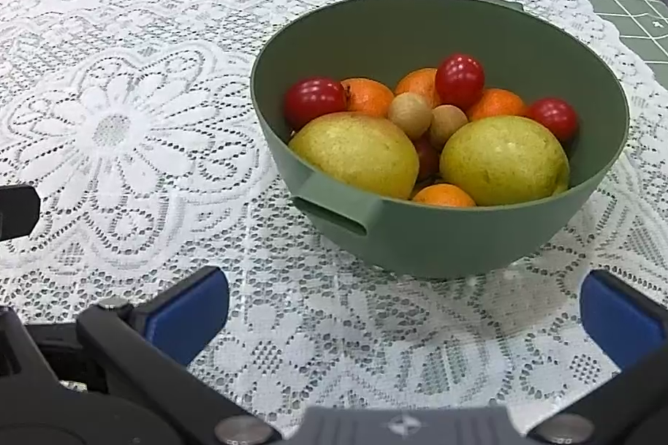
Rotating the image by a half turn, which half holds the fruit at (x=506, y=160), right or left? left
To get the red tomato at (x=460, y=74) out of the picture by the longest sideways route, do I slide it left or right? left
